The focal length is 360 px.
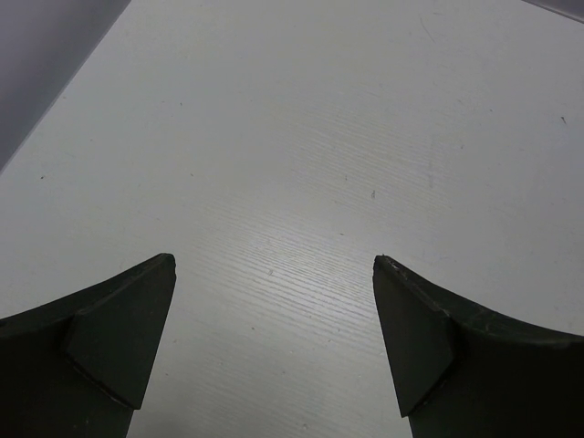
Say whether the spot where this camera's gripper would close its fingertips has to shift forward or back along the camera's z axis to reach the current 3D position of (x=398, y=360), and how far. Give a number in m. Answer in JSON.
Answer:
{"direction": "back", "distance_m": 0.034}

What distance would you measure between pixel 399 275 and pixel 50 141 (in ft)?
1.143

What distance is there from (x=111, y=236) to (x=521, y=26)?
21.29 inches

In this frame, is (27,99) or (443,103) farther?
(443,103)

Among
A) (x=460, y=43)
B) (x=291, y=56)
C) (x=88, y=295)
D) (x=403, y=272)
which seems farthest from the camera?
(x=460, y=43)

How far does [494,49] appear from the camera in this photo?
433mm

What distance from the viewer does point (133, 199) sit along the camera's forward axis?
323 mm

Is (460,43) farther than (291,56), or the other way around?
(460,43)

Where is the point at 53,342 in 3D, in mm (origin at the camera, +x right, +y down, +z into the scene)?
(-48, 25, 74)

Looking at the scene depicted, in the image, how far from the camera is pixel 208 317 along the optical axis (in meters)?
0.297

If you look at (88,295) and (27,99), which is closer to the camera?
(88,295)

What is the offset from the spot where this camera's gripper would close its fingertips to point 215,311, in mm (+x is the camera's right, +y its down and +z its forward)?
(-52, 58, 150)

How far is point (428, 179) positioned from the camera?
1.192ft

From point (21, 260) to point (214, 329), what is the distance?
0.564 feet

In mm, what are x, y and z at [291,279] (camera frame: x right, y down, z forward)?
(6, 50, 315)

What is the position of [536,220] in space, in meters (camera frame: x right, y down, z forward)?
(0.256, -0.002, 0.361)

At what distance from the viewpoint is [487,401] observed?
65mm

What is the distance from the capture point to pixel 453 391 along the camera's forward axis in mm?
78

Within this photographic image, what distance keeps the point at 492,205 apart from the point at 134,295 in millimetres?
361

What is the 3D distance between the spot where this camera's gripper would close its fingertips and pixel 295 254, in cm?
17.4

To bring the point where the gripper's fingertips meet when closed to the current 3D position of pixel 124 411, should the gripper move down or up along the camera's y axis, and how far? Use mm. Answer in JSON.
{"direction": "down", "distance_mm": 40}

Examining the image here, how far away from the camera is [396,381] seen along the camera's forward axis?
0.384ft

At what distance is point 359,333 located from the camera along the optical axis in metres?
0.306

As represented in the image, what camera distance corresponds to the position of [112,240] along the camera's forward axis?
309 mm

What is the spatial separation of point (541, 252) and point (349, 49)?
0.295 meters

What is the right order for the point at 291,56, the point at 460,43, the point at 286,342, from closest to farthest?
1. the point at 286,342
2. the point at 291,56
3. the point at 460,43

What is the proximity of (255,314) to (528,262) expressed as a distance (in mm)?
268
